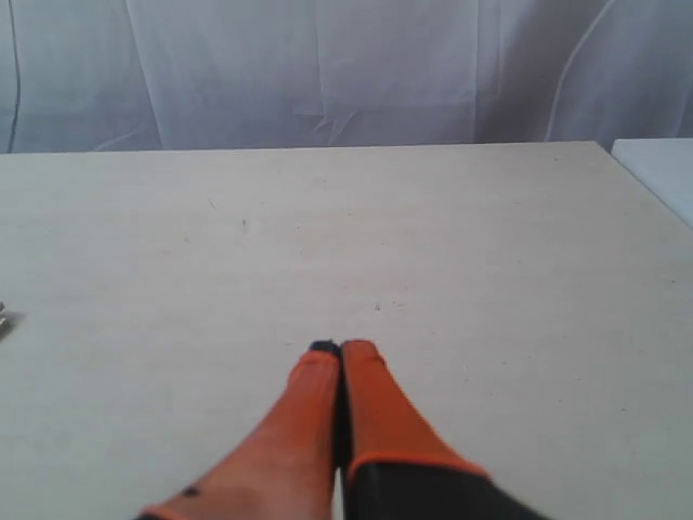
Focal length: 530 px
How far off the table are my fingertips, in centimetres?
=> 19.8
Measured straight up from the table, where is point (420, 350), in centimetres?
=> 0.0
